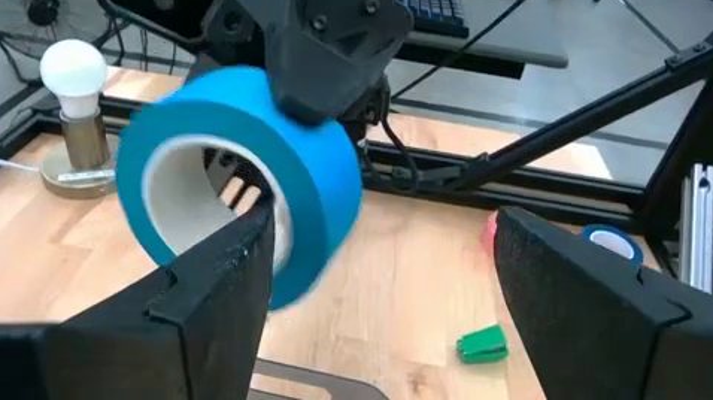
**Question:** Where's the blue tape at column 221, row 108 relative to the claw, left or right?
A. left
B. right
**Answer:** A

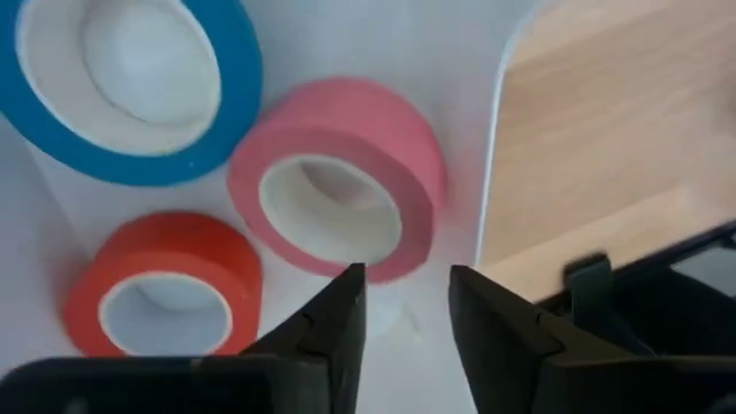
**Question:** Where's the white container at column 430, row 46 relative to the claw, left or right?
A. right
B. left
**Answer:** A

